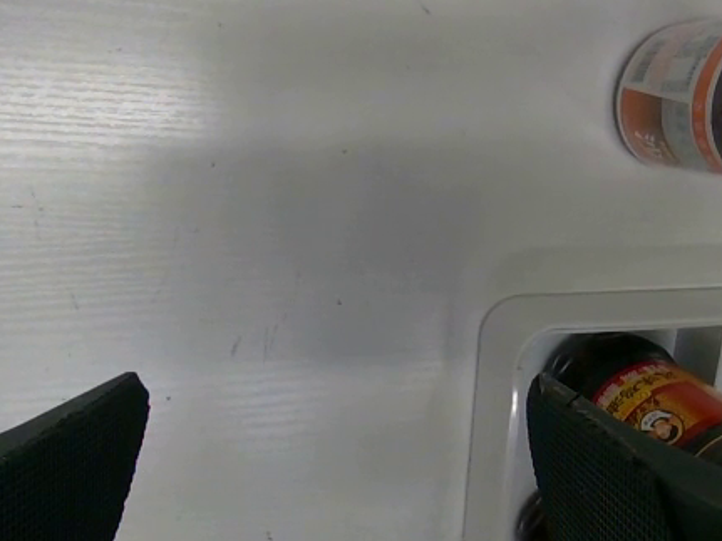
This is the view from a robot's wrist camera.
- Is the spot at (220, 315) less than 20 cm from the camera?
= nope
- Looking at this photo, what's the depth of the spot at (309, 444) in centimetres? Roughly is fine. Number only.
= 31
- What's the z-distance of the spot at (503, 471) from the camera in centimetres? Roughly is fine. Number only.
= 29
